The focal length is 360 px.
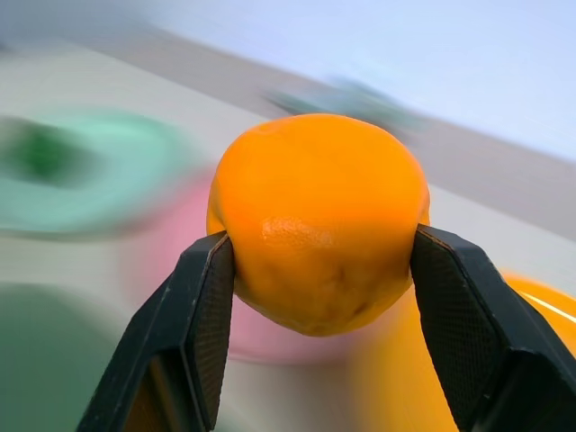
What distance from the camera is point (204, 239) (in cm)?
8.7

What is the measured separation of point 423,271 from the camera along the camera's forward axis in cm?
8.6

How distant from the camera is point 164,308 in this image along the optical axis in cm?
6.6

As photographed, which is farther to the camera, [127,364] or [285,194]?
[285,194]

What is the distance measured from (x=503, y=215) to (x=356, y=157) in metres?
0.339

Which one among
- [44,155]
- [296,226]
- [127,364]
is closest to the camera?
[127,364]

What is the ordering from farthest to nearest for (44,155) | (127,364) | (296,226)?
(44,155) → (296,226) → (127,364)

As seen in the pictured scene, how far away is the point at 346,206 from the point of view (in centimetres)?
8.4

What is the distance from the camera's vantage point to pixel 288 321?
9.3 centimetres

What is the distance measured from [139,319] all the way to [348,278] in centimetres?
4.7

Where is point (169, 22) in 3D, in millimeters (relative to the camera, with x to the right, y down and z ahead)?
(-257, -436, 795)

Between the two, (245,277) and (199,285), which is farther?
(245,277)

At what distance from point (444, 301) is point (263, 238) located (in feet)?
0.138

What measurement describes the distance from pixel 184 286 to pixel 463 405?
0.195ft

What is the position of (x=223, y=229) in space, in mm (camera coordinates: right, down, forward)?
(-16, 4, 94)

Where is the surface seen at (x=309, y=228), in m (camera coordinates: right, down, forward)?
(0.006, 0.003, 0.083)

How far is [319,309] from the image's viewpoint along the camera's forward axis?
88 millimetres

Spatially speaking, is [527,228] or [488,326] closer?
[488,326]

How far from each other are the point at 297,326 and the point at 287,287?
14 mm

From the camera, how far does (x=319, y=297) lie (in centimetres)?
8.6

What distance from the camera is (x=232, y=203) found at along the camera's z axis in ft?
0.295

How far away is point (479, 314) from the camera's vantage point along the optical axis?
0.209 ft

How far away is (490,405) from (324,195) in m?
0.052
